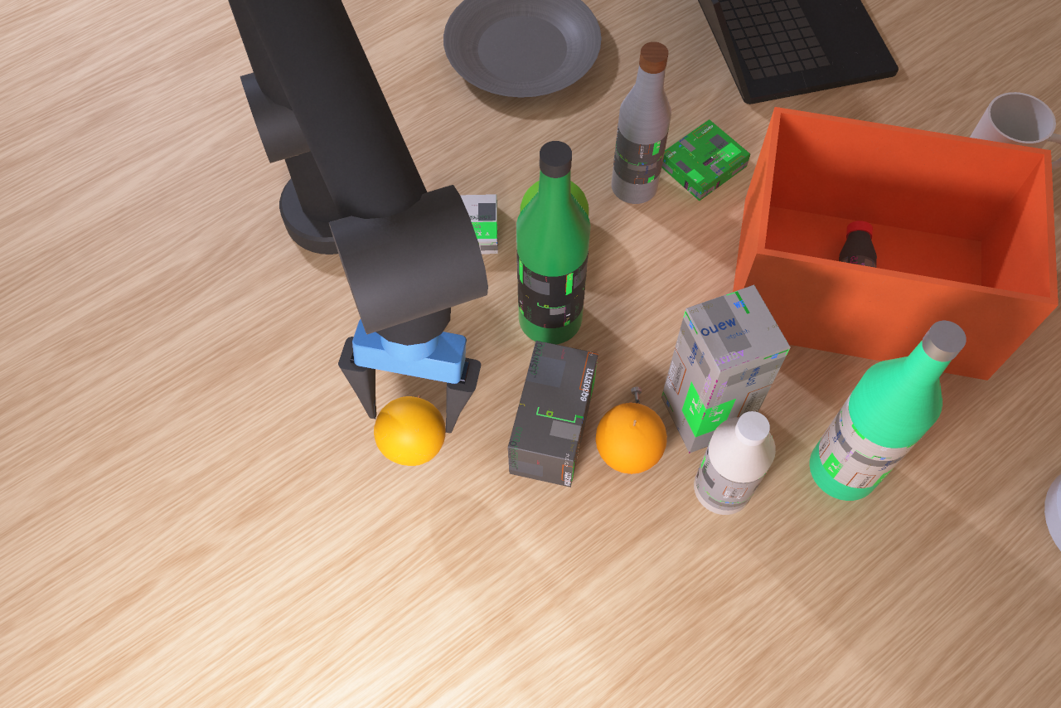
Query: Of the two, the bottle at pixel (x=642, y=129) and the plate at pixel (x=522, y=44), which one is farther back?
Result: the plate
Query: Is the box at pixel (x=552, y=414) in excess of 0.72 m from the lens? Reply YES or NO.
Result: YES
Query: How far is the plate at pixel (x=522, y=44) from the point at (x=484, y=375)?
Result: It's about 0.516 m.
Query: quick q: the point at (x=484, y=375) under 0.7 m from the cam? Reply YES or NO.
Result: NO
